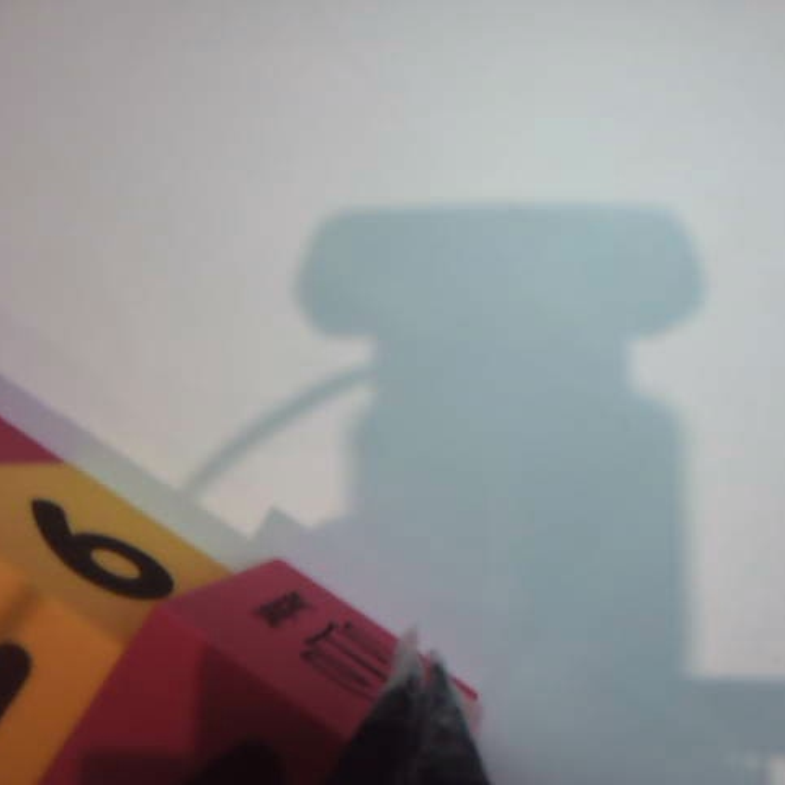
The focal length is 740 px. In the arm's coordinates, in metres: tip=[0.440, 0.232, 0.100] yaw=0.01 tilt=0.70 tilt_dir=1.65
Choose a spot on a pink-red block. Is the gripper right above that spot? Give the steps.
Pink-red block: at (270, 653)
Where the gripper would land: (468, 611)
Offset right in the picture: about -0.025 m
Offset up in the picture: about 0.000 m
Picture right, in the arm's axes = (cos(yaw), sin(yaw)) = (cos(0.01), sin(0.01)) = (1.000, 0.010)
Picture up, in the arm's axes = (-sin(yaw), cos(yaw)) = (-0.010, 1.000)
Move = offset right * picture right + offset up * picture up = -0.025 * (1.000, 0.010) + 0.000 * (-0.010, 1.000) = (-0.025, 0.000) m
Goal = tip + move = (0.440, 0.232) + (-0.025, 0.000) = (0.415, 0.232) m
Distance to move = sqrt((-0.025)^2 + 0.000^2) = 0.025 m
Lined up (within 0.02 m)? 0.025 >= 0.02, so no
